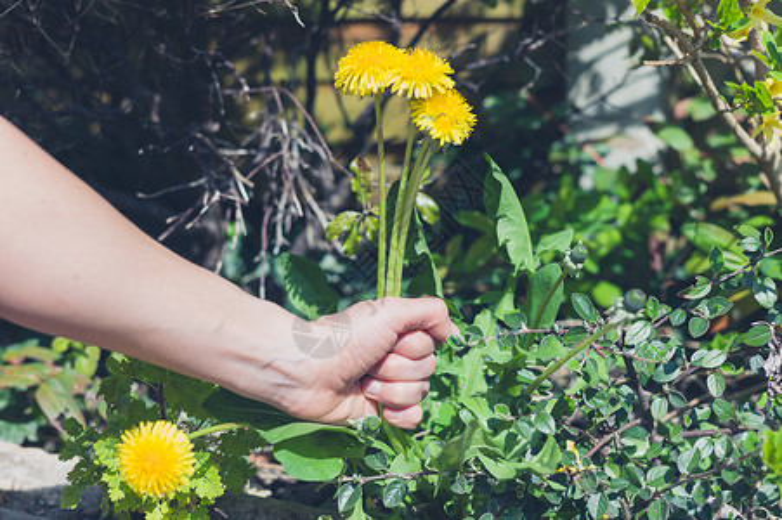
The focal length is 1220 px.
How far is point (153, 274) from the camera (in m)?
0.68
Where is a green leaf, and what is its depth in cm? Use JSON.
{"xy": [508, 219], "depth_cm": 79.0}
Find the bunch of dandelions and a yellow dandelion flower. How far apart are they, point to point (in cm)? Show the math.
Bunch of dandelions: at (425, 122), depth ≈ 69.9 cm
Yellow dandelion flower: at (155, 458), depth ≈ 66.9 cm
Offset in the image plane ≈ 24.0 cm
Depth offset = 69.9 - 66.9 = 3.0 cm
Total distance = sqrt(offset in the image plane^2 + depth offset^2) = sqrt(24.0^2 + 3.0^2) = 24.2 cm
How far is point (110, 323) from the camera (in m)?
0.66
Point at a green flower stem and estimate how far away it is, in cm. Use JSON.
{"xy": [380, 198], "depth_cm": 73.7}
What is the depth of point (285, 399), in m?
0.72
